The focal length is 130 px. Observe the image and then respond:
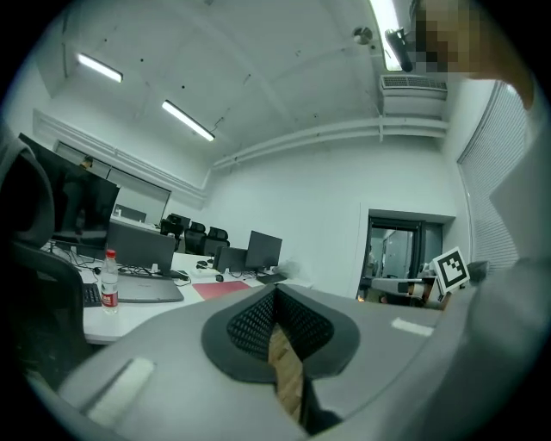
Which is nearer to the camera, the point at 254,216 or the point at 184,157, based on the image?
the point at 254,216

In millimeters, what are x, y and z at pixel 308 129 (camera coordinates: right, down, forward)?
(507, -1363, 1690)

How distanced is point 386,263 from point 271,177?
95.60 inches

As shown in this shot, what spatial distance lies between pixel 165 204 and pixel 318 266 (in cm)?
405.9

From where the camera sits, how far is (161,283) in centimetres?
52.7

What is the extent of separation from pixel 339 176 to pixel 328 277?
1440mm

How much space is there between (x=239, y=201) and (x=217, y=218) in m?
0.848

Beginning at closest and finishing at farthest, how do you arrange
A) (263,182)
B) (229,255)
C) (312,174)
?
(229,255)
(312,174)
(263,182)

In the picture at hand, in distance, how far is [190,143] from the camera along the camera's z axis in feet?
9.970

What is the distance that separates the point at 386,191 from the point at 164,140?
476.5 centimetres

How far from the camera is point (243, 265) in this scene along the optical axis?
51.19 inches

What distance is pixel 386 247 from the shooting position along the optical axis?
1393 millimetres

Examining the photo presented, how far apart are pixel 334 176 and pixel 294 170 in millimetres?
743

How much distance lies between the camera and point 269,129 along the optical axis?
8.250 ft

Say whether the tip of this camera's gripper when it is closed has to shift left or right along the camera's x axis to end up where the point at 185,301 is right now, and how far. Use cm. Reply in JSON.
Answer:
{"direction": "left", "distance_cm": 45.4}

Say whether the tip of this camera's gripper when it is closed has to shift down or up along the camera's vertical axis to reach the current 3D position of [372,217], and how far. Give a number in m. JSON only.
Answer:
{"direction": "up", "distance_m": 0.087}

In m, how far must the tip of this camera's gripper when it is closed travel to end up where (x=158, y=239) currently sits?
0.961

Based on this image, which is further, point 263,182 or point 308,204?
point 263,182

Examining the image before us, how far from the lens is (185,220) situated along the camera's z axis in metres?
2.740

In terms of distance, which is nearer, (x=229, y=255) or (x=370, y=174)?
(x=229, y=255)

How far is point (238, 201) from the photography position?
2.913m

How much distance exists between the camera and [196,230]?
2270 millimetres

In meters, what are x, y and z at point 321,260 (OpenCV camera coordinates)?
(0.600, 0.525, 1.576)

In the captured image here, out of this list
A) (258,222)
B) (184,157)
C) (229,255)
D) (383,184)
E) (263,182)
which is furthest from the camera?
(184,157)

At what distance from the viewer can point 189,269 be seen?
95.9 cm

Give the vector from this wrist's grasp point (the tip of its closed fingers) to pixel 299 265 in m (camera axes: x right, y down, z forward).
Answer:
(0.307, 0.545, 1.511)

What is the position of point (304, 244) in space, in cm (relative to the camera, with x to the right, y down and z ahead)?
(41.3, 34.2, 177.8)
